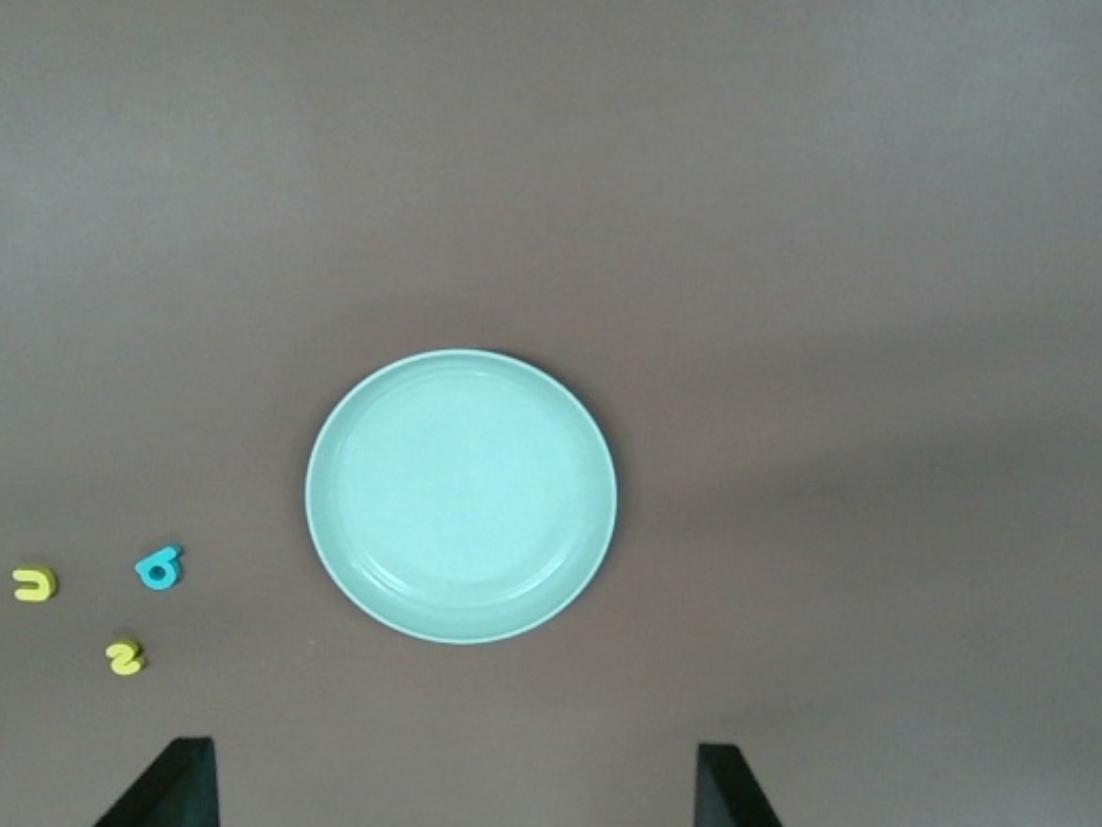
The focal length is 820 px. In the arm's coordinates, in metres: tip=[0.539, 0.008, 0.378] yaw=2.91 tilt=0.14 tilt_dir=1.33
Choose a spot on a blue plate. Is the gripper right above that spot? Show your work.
Blue plate: pixel (458, 480)
Where the gripper would land: (495, 410)
Error right in the picture ≈ -0.026 m
Error up in the picture ≈ -0.046 m
Picture right, in the arm's axes = (cos(yaw), sin(yaw)) = (cos(2.91), sin(2.91)) = (-0.973, 0.230)
Picture up, in the arm's axes = (-sin(yaw), cos(yaw)) = (-0.230, -0.973)
Move = error right × picture right + error up × picture up = -0.026 × (-0.973, 0.230) + (-0.046) × (-0.230, -0.973) = (0.036, 0.039) m
Target = tip + move = (0.539, 0.008) + (0.036, 0.039) = (0.575, 0.047) m
Length of the move = √(0.036² + 0.039²) = 0.053 m
Lined up (within 0.02 m)? 0.053 ≥ 0.02, so no
